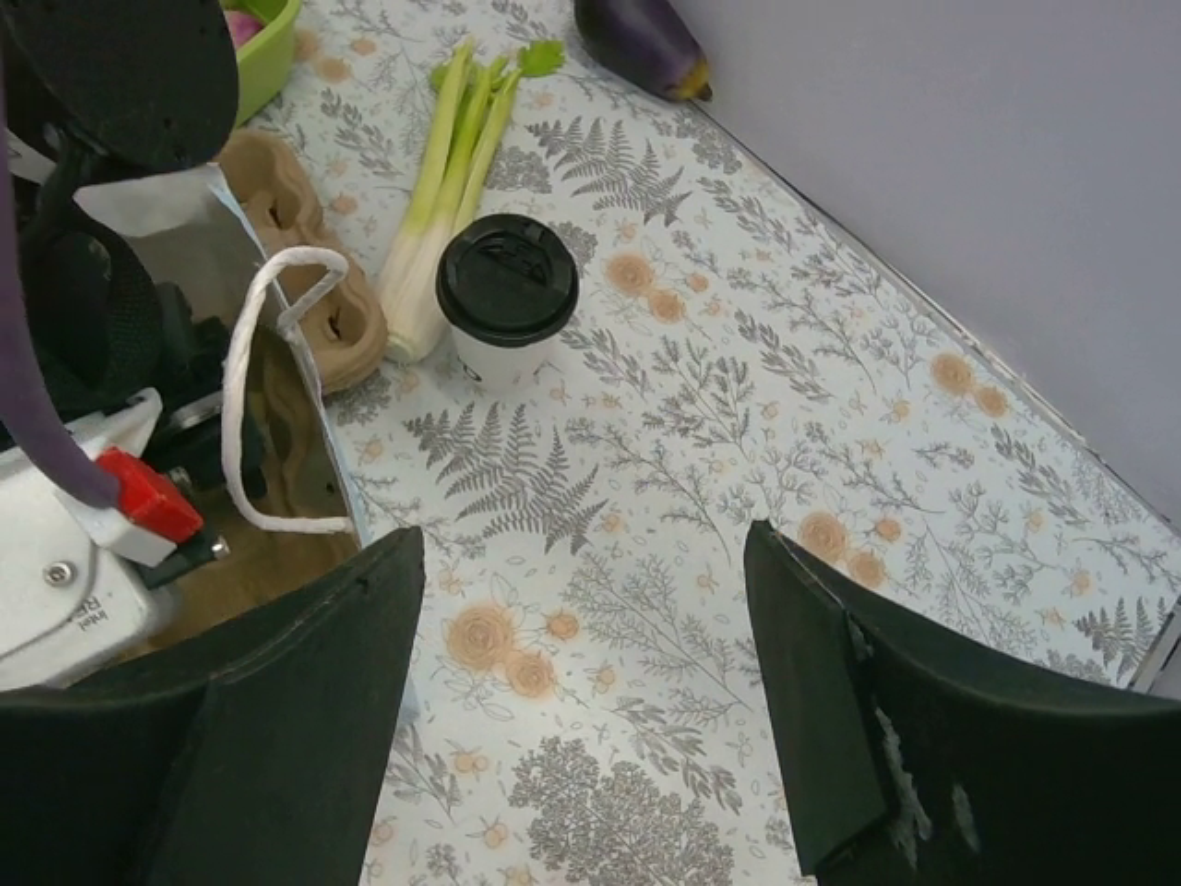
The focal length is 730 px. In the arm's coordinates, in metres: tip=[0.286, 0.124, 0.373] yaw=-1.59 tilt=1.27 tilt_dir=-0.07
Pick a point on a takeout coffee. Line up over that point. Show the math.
Takeout coffee: at (506, 287)
Going straight down, the gripper lands at: (502, 685)
Gap right in the image ≈ -0.014 m
Gap up in the image ≈ 0.225 m
Image right, in the arm's axes = (cos(yaw), sin(yaw)) = (cos(-1.59), sin(-1.59)) = (-0.019, -1.000)
Image up, in the arm's axes = (-sin(yaw), cos(yaw)) = (1.000, -0.019)
Move = gap right × image right + gap up × image up = -0.014 × (-0.019, -1.000) + 0.225 × (1.000, -0.019) = (0.225, 0.010) m
Target = tip + move = (0.286, 0.124) + (0.225, 0.010) = (0.511, 0.134) m
Length of the move = √(0.225² + 0.010²) = 0.225 m
Lined up before moving (within 0.02 m)? 0.225 ≥ 0.02, so no
